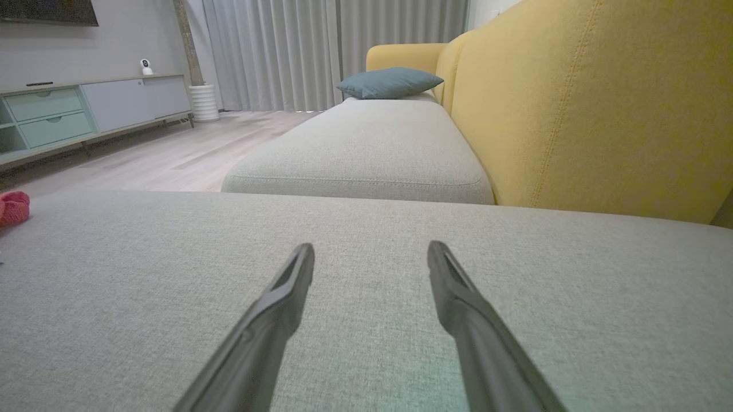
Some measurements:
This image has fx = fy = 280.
At what distance from the camera does point (240,60) appear?
Answer: 11 feet
What's the depth to the low cabinet at (86,108)?
Answer: 6 feet
Could you check if the blue-green pillow at (389,81) is closer to the camera than 3 feet?
Answer: No
Estimate the distance between the camera and point (425,82).
Answer: 5 feet
what's the gap in depth from point (306,145) to point (280,28)
Answer: 8 feet
Check which of point (321,308) and point (500,327) is farther from the camera.
Answer: Point (321,308)
